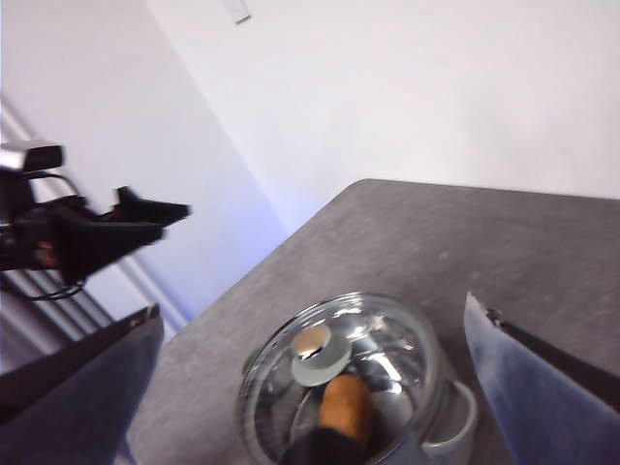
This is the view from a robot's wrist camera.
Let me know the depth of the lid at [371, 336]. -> 54cm
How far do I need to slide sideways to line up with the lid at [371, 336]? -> right 7cm
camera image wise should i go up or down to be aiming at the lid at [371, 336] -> down
